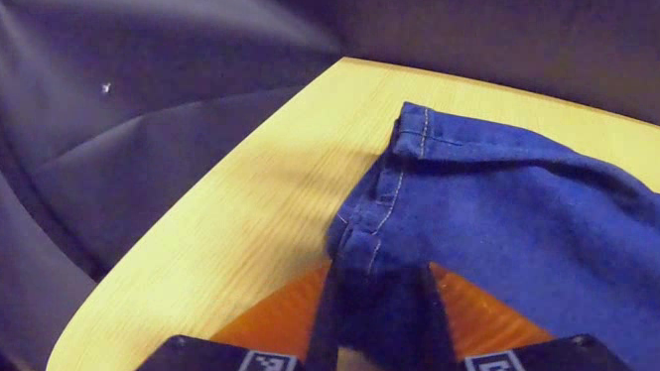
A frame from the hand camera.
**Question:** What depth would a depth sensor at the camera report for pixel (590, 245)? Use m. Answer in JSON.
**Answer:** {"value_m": 0.126}

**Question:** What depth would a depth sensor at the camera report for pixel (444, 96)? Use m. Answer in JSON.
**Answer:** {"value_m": 0.255}

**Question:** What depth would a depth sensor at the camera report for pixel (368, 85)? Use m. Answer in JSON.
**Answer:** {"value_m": 0.273}

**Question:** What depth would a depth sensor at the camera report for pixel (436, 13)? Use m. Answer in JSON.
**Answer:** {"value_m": 0.220}

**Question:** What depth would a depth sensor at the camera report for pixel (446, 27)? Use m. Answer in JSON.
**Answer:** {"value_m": 0.229}

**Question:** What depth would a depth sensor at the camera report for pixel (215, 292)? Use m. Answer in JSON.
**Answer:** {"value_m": 0.158}

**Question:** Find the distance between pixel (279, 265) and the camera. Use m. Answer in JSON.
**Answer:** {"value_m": 0.166}

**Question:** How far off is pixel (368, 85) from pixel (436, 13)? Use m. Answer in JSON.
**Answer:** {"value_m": 0.097}

